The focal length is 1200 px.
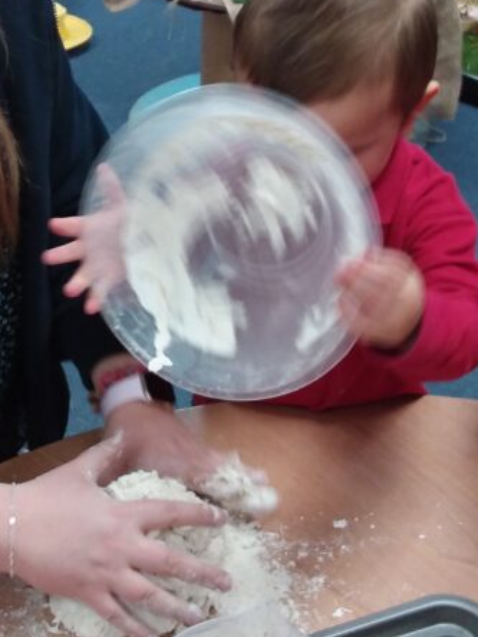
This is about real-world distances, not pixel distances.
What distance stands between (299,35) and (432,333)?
0.31 m

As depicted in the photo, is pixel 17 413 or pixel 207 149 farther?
pixel 17 413

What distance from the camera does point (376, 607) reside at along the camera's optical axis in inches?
34.9

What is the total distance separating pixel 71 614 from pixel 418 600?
249 mm

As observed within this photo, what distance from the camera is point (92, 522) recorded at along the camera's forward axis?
2.77 feet

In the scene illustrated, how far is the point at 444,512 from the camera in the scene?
0.98 metres

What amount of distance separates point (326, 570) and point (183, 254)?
10.2 inches

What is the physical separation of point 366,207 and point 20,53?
38cm

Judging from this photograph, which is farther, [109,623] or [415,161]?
[415,161]

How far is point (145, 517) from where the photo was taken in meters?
0.86

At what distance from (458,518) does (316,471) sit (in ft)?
0.39

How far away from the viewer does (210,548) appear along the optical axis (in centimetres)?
91

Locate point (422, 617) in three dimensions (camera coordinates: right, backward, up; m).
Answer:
(0.13, -0.88, -0.21)

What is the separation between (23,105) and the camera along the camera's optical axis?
3.42ft

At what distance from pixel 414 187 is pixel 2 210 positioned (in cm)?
41

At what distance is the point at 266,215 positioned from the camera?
87cm

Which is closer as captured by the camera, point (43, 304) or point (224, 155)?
point (224, 155)

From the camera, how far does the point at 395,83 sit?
44.9 inches

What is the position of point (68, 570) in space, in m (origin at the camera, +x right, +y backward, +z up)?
(-0.12, -0.83, -0.17)

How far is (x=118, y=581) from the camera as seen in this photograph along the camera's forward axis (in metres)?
0.83

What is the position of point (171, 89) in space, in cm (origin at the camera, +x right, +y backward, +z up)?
(-16, -291, 56)
